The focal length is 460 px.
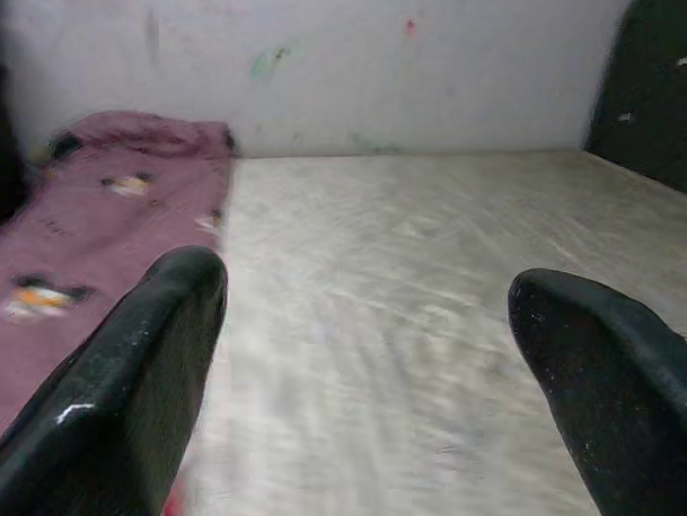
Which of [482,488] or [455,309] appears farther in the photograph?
[455,309]

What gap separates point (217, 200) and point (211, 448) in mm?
663

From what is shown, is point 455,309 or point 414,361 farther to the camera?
point 455,309

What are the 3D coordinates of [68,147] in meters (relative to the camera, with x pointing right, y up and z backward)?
(-0.737, 0.296, -1.213)

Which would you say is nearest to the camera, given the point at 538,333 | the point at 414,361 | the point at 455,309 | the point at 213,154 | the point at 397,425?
the point at 538,333

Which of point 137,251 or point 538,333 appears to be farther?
point 137,251

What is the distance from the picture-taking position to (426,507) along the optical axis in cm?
46.5

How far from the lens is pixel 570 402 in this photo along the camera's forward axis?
0.272 feet

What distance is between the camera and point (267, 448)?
0.518 m

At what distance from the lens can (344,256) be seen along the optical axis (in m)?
0.899

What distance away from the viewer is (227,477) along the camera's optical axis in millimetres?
485

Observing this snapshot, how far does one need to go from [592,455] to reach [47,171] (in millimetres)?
1406

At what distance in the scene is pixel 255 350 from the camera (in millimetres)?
657

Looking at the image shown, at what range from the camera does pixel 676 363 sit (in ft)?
0.207

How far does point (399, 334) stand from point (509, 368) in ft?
0.533

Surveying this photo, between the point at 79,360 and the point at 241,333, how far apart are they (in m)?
0.643

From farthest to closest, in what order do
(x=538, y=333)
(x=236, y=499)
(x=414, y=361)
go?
(x=414, y=361), (x=236, y=499), (x=538, y=333)

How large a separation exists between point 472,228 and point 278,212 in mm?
446

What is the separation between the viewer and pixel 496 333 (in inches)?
28.07

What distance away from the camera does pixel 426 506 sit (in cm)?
46.6

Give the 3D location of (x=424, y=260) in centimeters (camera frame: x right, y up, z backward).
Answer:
(15.8, -0.4, -89.9)

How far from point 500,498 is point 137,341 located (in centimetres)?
51.2

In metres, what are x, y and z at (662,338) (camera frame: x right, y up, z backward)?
(0.047, -0.012, -0.068)
